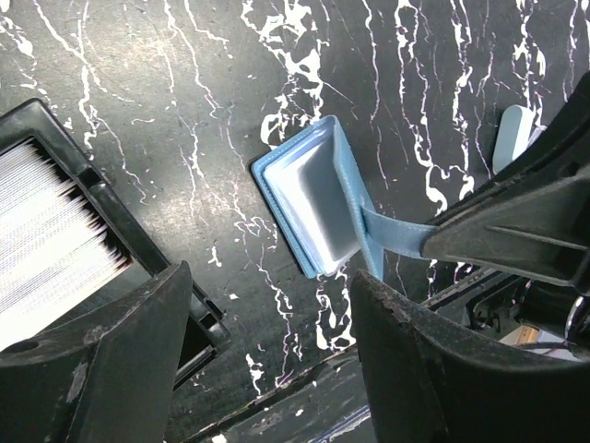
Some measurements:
The z-distance from the camera to the point at (88, 20) is twenty-one centimetres.
The z-distance from the camera to the point at (146, 98) is twenty-three centimetres.
The z-distance from the camera to the point at (387, 189) is thirty-five centimetres.
The z-distance from the camera to the point at (428, 351) is seven centimetres.
The z-distance from the camera to the point at (27, 279) is seventeen centimetres.
The z-distance from the camera to the point at (159, 88) is twenty-four centimetres.
From the look of it, the point at (521, 115) is thirty-eight centimetres from the camera.
